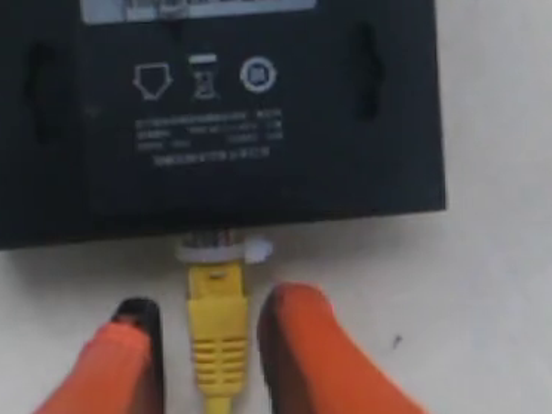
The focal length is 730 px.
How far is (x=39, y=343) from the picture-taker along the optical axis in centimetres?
15.4

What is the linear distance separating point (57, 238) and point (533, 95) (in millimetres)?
108

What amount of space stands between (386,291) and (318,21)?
64 mm

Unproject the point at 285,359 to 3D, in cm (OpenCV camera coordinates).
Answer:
(0.1, 2.1, 10.3)

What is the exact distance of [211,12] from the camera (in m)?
0.128

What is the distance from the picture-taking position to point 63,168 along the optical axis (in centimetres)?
12.6

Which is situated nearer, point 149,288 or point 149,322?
point 149,322

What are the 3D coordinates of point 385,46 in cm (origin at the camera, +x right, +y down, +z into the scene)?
(2.0, -2.9, 13.5)

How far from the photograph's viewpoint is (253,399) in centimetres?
16.3

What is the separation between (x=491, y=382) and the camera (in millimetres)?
173

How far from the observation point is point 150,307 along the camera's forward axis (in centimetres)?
11.3

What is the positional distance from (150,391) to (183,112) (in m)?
0.051

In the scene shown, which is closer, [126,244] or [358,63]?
[358,63]

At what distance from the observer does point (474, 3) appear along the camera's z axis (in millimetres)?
162

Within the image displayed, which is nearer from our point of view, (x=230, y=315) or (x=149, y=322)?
(x=149, y=322)

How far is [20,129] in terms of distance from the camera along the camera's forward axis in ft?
0.408

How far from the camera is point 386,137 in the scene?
0.449 feet

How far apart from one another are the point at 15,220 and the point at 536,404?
0.122 meters

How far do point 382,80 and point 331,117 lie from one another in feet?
0.038

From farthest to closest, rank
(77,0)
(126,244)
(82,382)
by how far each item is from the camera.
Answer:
(126,244), (77,0), (82,382)

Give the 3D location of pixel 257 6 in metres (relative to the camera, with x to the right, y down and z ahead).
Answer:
(-0.003, -0.036, 0.130)

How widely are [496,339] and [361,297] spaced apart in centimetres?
3.2

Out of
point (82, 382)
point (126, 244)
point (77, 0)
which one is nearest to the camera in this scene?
point (82, 382)
